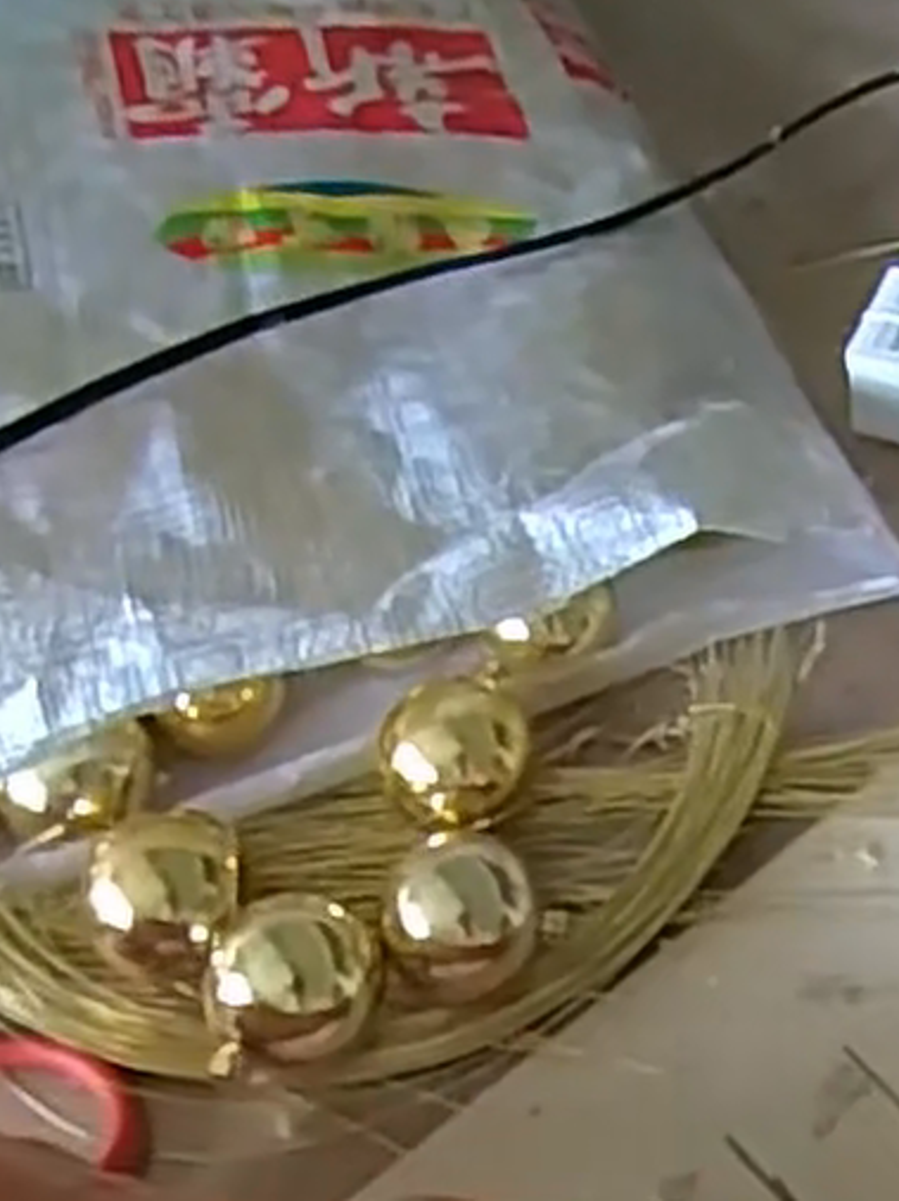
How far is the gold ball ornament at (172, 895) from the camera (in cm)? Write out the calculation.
Endpoints: (176, 810), (177, 980)
Real size ~ 3.9 cm
Apparent size = sqrt((177 - 176)**2 + (980 - 810)**2) = 170 px
Focal length ~ 1710 px
Depth = focal length * real size / apparent size = 1710 * 3.9 / 170 = 39.2 cm
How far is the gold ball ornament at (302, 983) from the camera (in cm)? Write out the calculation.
Endpoints: (292, 893), (292, 1064)
Real size ~ 3.8 cm
Apparent size = 1064 - 893 = 171 px
Depth = focal length * real size / apparent size = 1710 * 3.8 / 171 = 38.0 cm
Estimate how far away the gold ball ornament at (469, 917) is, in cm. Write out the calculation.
Endpoints: (459, 832), (459, 1002)
Real size ~ 3.9 cm
Apparent size = 1002 - 832 = 170 px
Depth = focal length * real size / apparent size = 1710 * 3.9 / 170 = 39.2 cm
